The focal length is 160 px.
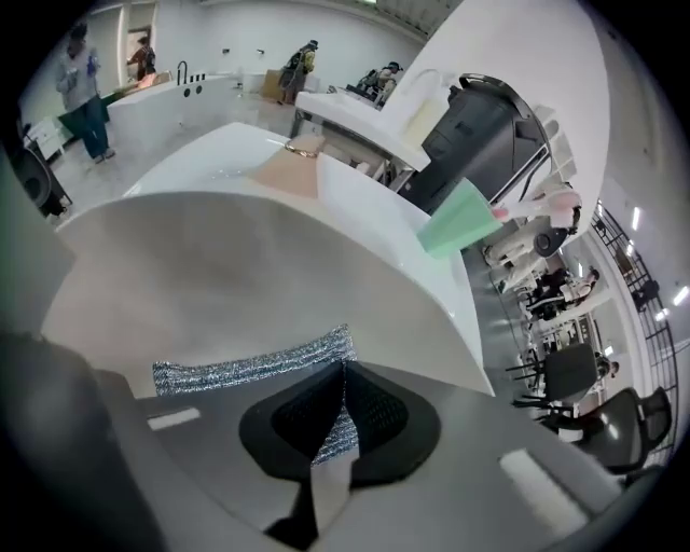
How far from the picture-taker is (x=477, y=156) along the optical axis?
0.547 metres

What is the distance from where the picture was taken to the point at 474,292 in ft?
4.392

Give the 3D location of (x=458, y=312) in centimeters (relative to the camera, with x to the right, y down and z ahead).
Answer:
(14.4, 4.0, 17.9)

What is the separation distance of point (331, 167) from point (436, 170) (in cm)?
87.9

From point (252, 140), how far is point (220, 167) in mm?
79

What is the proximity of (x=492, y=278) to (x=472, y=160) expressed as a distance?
6.099 feet

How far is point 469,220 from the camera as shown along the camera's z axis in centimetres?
15.4

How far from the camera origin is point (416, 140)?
0.463 m

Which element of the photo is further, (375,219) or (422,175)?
(422,175)

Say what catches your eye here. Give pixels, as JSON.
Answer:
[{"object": "scrubber", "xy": [253, 372]}]

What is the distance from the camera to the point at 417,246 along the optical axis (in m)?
0.205

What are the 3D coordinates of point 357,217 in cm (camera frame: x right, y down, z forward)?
(1.5, -7.2, 17.9)

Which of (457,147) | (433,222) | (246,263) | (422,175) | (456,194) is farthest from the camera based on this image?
(422,175)

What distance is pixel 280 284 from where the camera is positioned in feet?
0.356

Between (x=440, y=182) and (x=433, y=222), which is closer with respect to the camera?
(x=433, y=222)

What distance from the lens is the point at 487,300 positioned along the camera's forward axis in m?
1.424

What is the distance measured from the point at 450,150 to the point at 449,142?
0.159 ft

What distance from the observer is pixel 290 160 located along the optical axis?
0.118 metres
